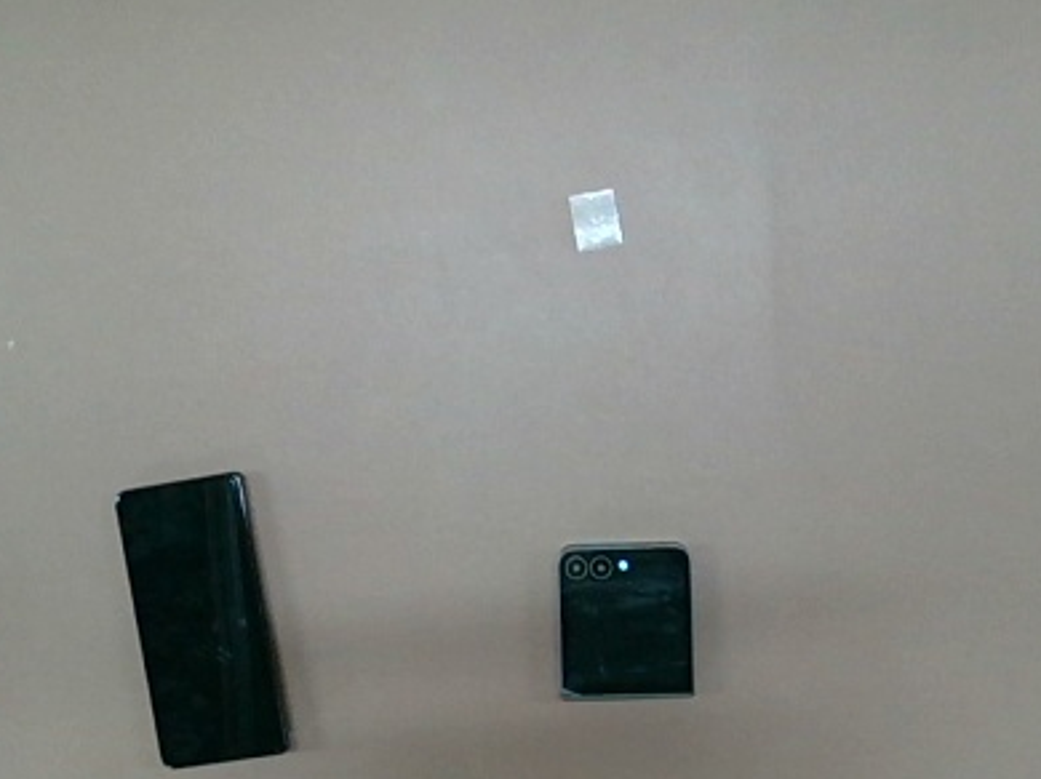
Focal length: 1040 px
How wide is the black flip phone at x=206, y=633, so I know how far to open the claw, in cm?
=> 7.2 centimeters
What's your best estimate of how long the black flip phone at x=206, y=633 is, in cm?
=> 15.6 centimeters
